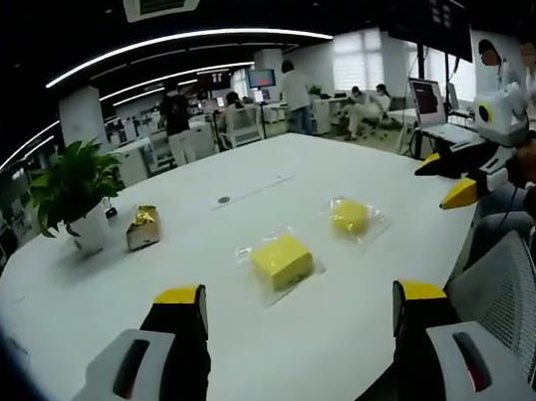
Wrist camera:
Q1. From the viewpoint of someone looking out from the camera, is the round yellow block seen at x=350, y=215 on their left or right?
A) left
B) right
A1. B)

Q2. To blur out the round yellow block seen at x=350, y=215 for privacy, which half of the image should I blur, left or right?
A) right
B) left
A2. A)

